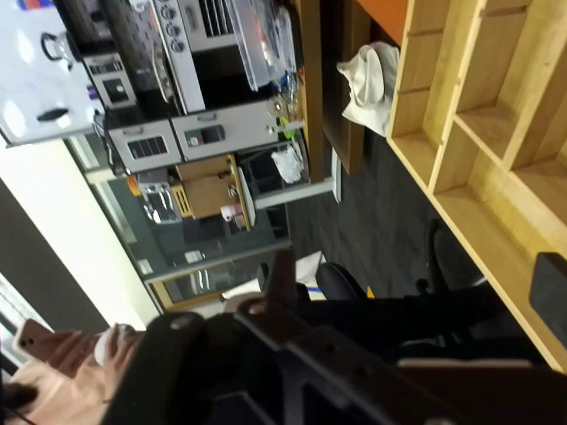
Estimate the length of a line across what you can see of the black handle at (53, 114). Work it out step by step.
Physical size ~ 12.7 cm
Endpoints: (38, 120), (67, 109)
Size in the image = sqrt((67 - 38)**2 + (120 - 109)**2) = 31 px
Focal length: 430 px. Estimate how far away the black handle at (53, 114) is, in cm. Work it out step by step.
Depth = focal length * physical size / size in the image = 430 * 12.7 / 31 = 176.2 cm
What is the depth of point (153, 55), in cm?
172.6
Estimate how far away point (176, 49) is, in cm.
171.3
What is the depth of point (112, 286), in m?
3.746
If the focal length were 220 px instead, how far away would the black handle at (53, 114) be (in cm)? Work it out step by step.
Depth = focal length * physical size / size in the image = 220 * 12.7 / 31 = 90.1 cm
